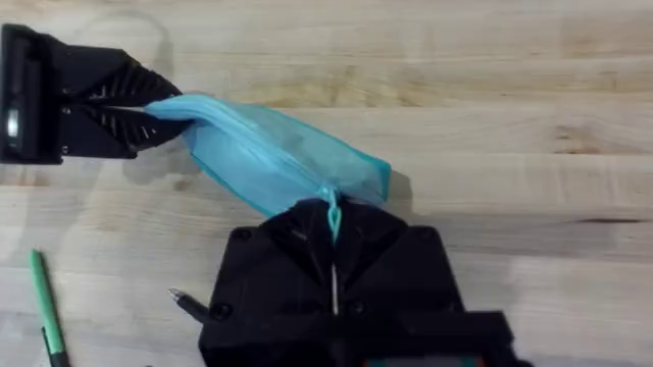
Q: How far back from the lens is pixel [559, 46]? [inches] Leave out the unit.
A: 14
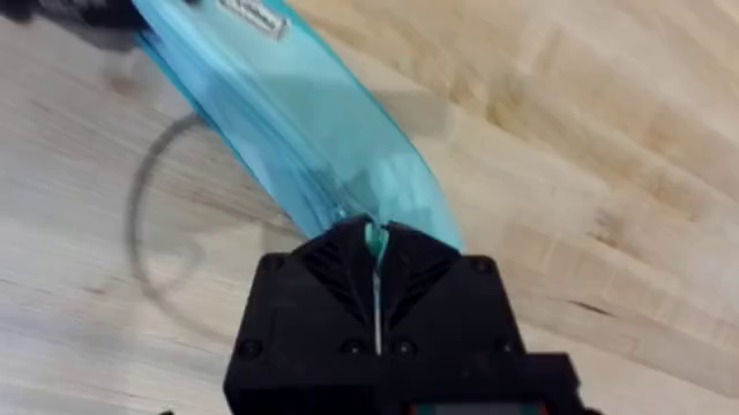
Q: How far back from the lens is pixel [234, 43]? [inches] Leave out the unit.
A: 8
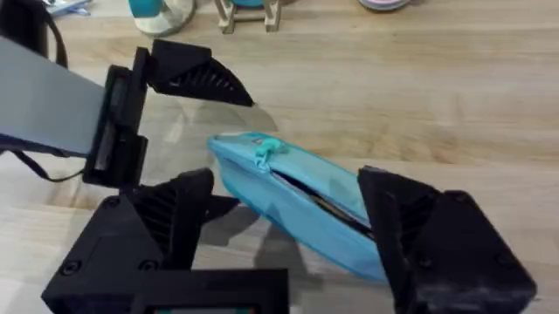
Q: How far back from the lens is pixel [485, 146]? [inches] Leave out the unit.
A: 13
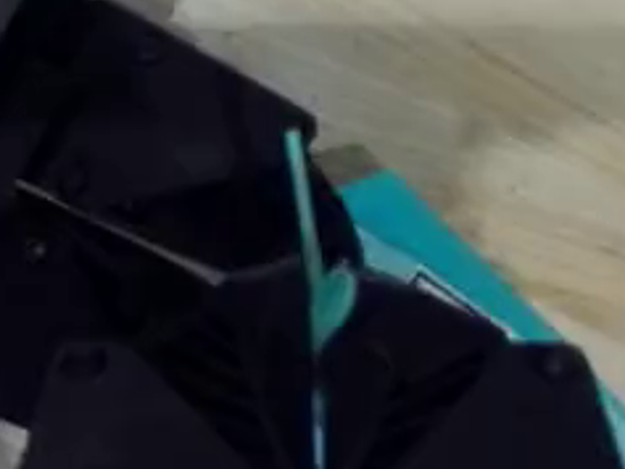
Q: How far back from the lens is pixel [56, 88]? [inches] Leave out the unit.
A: 7
